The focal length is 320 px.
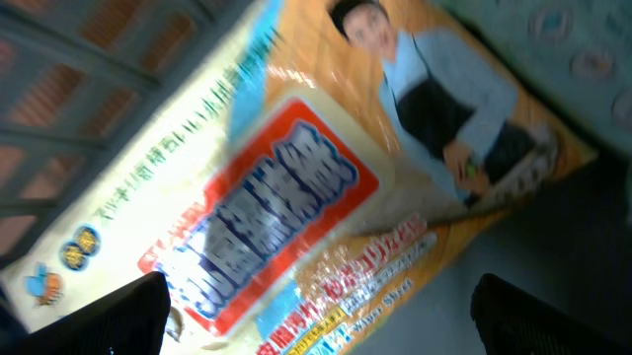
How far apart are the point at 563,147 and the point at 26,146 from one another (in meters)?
0.18

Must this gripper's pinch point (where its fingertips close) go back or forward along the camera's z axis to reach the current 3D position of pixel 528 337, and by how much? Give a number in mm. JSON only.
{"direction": "back", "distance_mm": 24}

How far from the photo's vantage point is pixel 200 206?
116 mm

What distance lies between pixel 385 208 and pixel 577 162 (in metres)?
0.07

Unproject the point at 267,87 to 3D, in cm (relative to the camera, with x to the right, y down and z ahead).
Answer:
(-1.8, -3.1, 11.1)

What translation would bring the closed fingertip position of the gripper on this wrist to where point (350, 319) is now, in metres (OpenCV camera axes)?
(0.013, 0.019, 0.023)

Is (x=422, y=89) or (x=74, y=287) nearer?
(x=422, y=89)

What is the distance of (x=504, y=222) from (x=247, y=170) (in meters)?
0.10

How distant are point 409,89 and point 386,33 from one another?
0.068 feet

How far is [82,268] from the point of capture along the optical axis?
12.7cm

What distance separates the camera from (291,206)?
112mm

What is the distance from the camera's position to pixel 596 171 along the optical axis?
0.395 ft

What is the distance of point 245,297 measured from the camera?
11.6cm

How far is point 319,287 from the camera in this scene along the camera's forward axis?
4.56 inches

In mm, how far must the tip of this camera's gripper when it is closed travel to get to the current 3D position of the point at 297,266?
21

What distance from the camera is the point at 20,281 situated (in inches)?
5.22

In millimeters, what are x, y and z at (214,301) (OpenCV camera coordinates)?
(-38, 45, 117)

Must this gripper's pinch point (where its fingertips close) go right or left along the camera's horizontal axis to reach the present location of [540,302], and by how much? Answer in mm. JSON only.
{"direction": "right", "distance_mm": 52}

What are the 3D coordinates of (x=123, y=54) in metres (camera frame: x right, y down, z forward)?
(-0.066, -0.042, 0.109)

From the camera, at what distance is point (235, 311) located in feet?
0.38

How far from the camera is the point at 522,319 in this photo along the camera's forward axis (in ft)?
0.24

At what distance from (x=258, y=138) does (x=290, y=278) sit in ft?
0.17

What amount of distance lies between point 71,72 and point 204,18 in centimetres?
4.9
